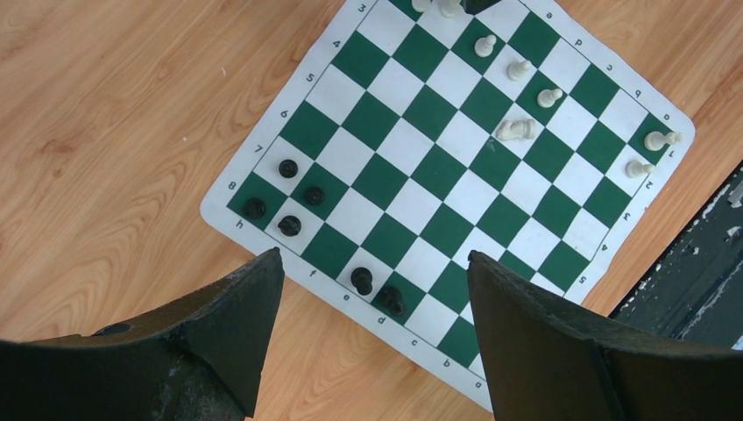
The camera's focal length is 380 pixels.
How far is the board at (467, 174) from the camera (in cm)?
34.6
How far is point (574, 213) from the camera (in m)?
0.352
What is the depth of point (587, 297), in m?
0.361
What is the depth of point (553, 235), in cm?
35.0
